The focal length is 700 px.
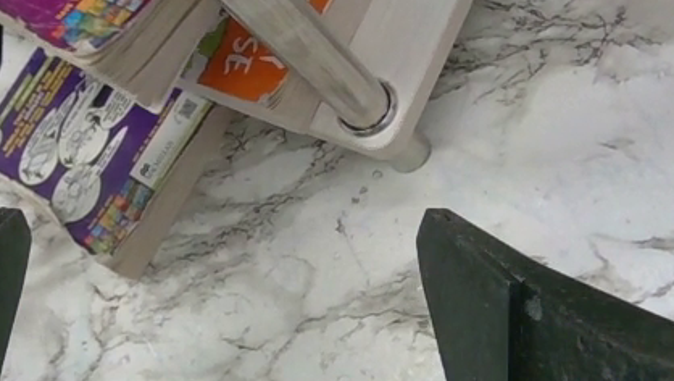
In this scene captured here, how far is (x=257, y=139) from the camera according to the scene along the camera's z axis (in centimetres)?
44.6

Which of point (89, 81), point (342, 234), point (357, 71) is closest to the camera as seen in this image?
point (357, 71)

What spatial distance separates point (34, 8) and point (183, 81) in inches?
4.36

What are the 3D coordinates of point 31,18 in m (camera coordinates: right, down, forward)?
(-0.118, -0.066, 0.254)

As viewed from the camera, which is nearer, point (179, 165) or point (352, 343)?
point (352, 343)

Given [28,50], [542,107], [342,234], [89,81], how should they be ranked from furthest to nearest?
1. [28,50]
2. [89,81]
3. [342,234]
4. [542,107]

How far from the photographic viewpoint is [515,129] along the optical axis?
14.94 inches

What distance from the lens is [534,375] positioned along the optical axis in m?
0.097

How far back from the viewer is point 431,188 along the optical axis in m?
0.389

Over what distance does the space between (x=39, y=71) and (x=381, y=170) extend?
0.294m

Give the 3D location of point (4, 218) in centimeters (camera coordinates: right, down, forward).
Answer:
(-6.5, 0.6, 12.9)

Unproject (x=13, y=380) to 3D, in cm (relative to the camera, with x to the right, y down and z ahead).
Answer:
(-22.4, 13.2, 47.0)

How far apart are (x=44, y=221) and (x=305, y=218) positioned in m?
0.219

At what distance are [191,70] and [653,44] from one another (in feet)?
0.764

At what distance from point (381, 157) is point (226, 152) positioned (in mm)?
145

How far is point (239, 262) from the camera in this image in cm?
42.4

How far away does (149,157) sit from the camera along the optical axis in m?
0.446

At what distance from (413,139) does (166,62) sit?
159mm

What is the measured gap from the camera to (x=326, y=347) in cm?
38.6

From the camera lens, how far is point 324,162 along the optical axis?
16.56 inches

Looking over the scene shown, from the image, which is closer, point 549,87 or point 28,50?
point 549,87

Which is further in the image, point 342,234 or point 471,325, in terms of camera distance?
point 342,234

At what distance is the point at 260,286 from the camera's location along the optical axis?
41.4cm
